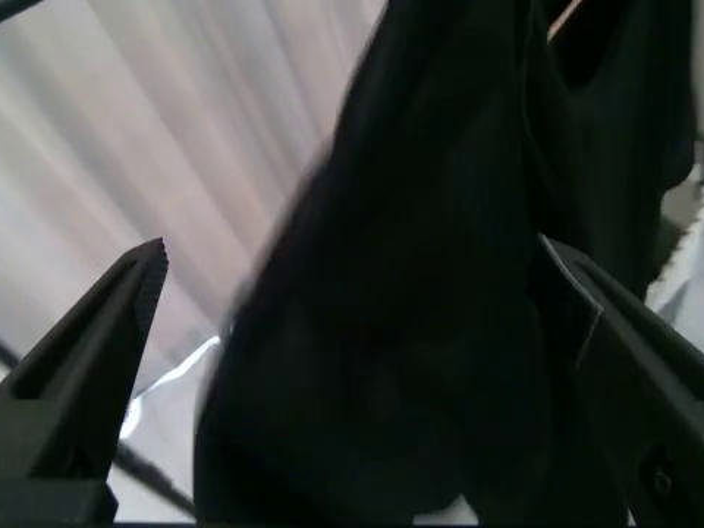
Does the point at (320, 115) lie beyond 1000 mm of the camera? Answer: yep
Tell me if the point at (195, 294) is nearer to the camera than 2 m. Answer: yep
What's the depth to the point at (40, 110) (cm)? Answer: Roughly 101.6 cm.
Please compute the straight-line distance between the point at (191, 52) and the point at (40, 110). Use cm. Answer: roughly 38.4 cm
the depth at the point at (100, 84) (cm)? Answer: Somewhere near 107.4 cm.
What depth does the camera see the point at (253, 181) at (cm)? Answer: Roughly 145.9 cm.
